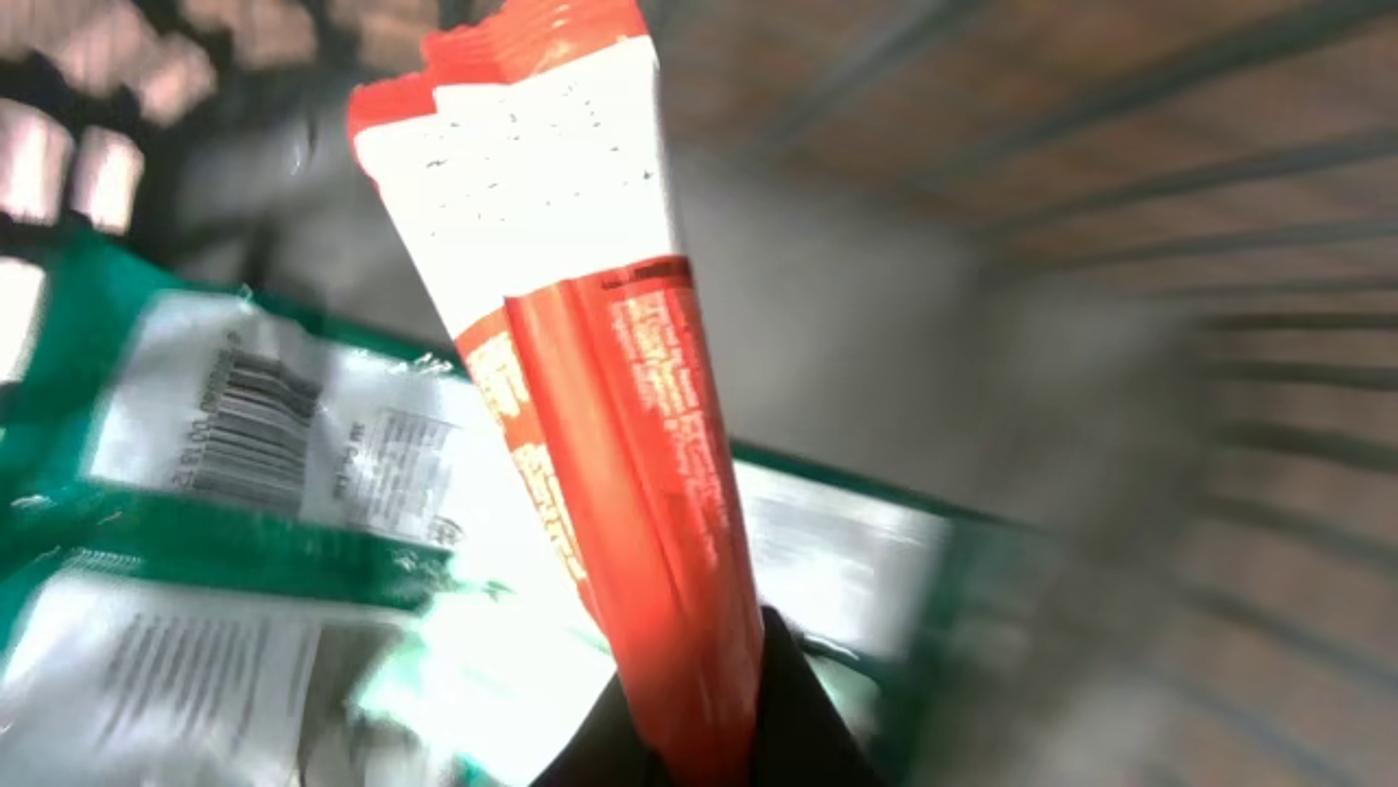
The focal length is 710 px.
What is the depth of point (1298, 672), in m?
0.231
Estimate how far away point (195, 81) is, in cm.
17.0
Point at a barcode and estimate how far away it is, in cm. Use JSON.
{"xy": [250, 473], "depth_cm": 17.2}
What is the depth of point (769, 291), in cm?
22.0
